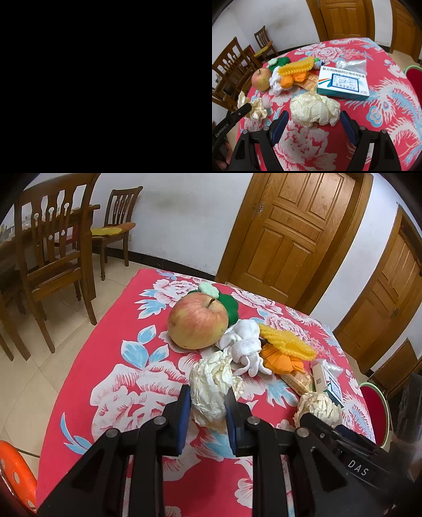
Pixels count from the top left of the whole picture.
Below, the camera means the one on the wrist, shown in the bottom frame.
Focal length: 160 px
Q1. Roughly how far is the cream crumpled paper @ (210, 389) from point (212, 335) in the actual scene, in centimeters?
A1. It's about 9.1 centimeters.

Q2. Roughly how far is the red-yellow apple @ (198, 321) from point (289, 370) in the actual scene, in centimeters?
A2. It's about 12.4 centimeters.

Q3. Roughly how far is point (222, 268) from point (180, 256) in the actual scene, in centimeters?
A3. It's about 43.4 centimeters.

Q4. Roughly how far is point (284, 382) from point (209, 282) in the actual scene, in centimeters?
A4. It's about 27.6 centimeters.

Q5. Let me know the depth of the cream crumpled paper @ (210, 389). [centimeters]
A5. The camera is 9.9 centimeters from the cream crumpled paper @ (210, 389).

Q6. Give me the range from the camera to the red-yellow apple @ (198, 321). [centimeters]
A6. I'd estimate 16.7 centimeters.

